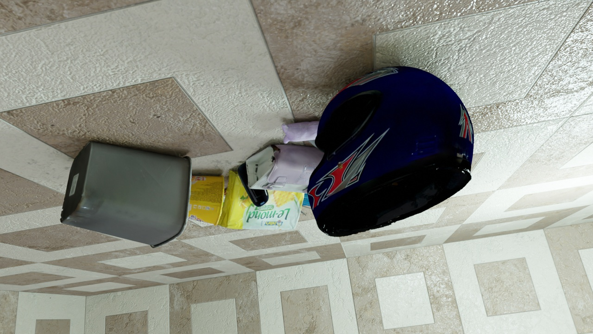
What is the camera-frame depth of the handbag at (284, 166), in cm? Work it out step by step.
Opposite edges: (245, 161), (317, 166)
Real size parallel to the image plane: about 18.0 cm
Apparent size = sqrt((317 - 245)^2 + (166 - 161)^2) = 72 px
Focal length: about 430 px
Depth = focal length * real size / apparent size = 430 * 18.0 / 72 = 107.5 cm
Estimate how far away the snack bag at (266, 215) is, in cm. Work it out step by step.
Opposite edges: (224, 198), (300, 214)
Real size parallel to the image plane: about 21.7 cm
Apparent size = sqrt((300 - 224)^2 + (214 - 198)^2) = 78 px
Depth = focal length * real size / apparent size = 430 * 21.7 / 78 = 119.6 cm
